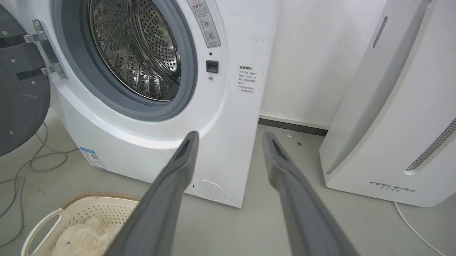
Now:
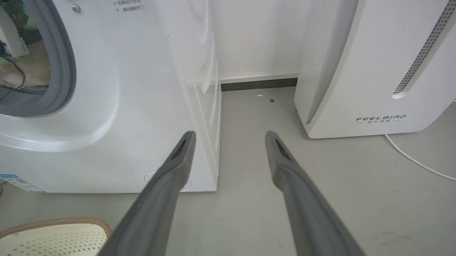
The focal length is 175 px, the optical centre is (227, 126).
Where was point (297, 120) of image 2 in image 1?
[319, 167]
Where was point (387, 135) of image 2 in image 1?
[396, 203]
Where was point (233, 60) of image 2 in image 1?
[274, 102]
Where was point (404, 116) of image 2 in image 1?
[413, 190]
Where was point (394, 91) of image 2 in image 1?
[406, 168]
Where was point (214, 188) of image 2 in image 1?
[239, 206]
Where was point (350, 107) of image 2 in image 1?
[367, 171]
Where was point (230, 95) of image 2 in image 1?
[264, 129]
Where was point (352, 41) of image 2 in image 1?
[376, 124]
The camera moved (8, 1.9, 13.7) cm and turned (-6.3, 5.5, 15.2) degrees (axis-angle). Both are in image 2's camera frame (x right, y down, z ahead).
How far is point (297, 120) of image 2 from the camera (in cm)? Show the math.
In image 1: (319, 167)
Lens distortion: small
Without the rotation = (319, 167) rotated by (6.3, -5.5, -15.2) degrees = (302, 124)
Shift in x = 302 − 297 = 5 px, too small to triangulate
Estimated depth ≈ 68.8 cm
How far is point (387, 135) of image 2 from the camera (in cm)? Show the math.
In image 1: (396, 203)
Lens distortion: too large to triangulate
Estimated depth ≈ 58.6 cm
